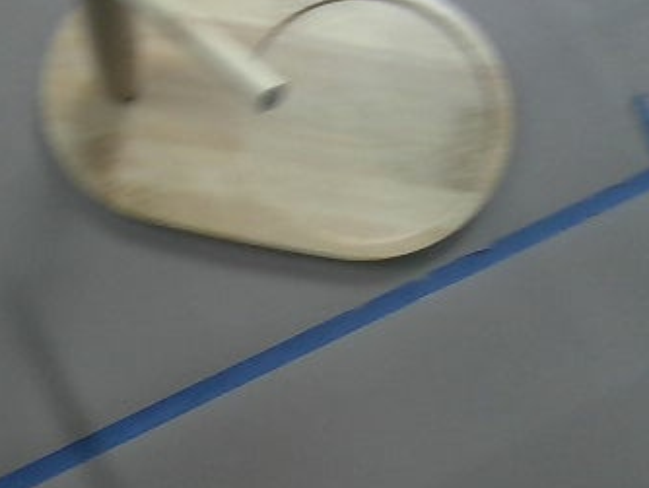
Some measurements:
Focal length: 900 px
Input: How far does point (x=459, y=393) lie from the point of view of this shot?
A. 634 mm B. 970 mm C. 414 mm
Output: C.
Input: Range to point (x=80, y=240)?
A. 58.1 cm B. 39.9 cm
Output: B.
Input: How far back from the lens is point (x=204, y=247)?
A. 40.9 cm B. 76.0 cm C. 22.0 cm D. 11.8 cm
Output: A.
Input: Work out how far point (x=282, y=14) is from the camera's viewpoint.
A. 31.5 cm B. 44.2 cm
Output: B.
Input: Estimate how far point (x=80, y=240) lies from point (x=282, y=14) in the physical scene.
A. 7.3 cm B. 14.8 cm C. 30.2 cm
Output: B.
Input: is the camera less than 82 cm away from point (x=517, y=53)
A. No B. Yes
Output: B.
